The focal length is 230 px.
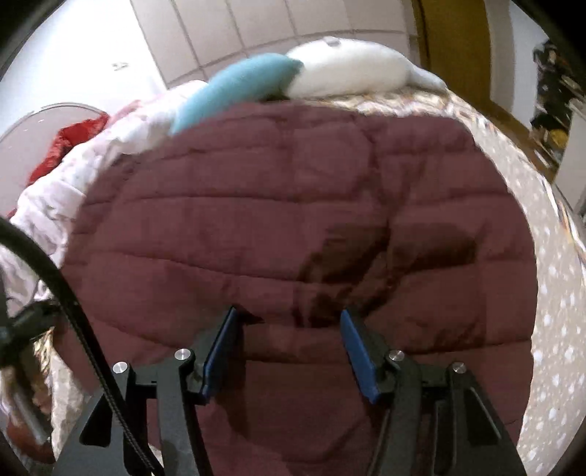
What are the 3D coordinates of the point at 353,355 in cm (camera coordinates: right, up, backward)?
(2.7, -4.3, -8.4)

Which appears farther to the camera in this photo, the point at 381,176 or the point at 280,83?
the point at 280,83

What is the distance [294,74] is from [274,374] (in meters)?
0.652

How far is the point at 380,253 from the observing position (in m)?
0.120

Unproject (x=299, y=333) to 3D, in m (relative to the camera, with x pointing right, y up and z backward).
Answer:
(0.005, -0.039, -0.103)

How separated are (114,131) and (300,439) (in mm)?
854

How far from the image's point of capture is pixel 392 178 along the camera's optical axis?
0.139m

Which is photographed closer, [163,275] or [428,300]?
[428,300]

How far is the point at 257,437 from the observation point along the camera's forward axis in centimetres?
6.9

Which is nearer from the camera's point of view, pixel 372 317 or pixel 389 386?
pixel 389 386

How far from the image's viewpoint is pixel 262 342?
100 millimetres

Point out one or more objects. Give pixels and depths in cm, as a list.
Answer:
- white plush pillow (348,70): 42.4 cm

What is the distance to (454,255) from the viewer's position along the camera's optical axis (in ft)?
0.324

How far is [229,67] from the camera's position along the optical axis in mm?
493

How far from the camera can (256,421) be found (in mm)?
74

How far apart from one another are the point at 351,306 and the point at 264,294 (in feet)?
0.141

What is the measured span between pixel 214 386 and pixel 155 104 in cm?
98.3

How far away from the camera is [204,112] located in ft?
1.600
